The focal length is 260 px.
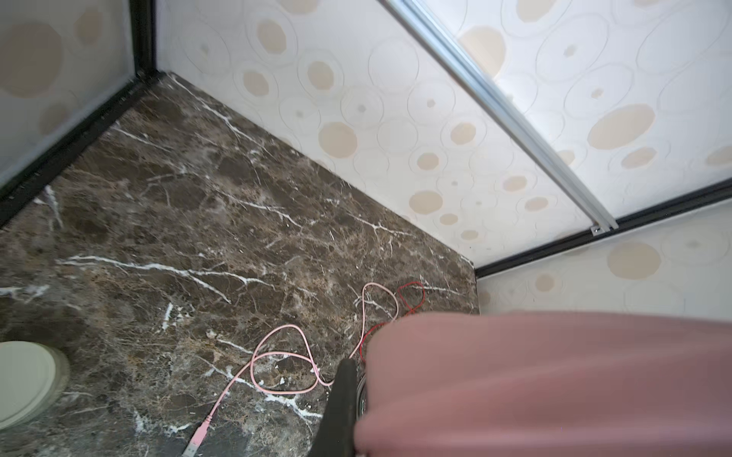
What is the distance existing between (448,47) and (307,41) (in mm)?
273

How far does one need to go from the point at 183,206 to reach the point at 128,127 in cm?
17.6

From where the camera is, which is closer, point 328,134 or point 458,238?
point 328,134

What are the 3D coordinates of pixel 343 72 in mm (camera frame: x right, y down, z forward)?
(-40, -314, 549)

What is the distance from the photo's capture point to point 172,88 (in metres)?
0.569

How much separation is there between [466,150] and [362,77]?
1.009 ft

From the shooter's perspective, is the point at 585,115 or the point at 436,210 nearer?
the point at 585,115

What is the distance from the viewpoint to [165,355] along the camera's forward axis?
0.397 metres

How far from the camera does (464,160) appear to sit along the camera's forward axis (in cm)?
67.7

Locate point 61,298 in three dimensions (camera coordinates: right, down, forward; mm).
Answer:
(-421, 90, 357)

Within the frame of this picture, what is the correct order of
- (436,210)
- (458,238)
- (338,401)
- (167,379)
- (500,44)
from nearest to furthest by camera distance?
(338,401) → (167,379) → (500,44) → (436,210) → (458,238)

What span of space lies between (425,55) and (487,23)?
11.1 cm

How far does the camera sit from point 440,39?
0.452 metres

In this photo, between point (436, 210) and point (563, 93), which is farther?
point (436, 210)

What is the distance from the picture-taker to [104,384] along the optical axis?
1.148 ft

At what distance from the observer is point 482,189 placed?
744 millimetres

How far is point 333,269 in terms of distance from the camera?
63.3cm

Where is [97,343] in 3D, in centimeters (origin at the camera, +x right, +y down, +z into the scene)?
(-37.4, 15.1, 36.1)

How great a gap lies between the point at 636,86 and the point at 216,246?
0.852 metres

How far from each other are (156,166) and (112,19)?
0.249 metres

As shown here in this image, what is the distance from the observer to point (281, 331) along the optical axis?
0.509 metres

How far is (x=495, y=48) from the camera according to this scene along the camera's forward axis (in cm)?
47.2

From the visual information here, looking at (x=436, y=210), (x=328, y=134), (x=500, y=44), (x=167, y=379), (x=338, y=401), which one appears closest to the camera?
(x=338, y=401)
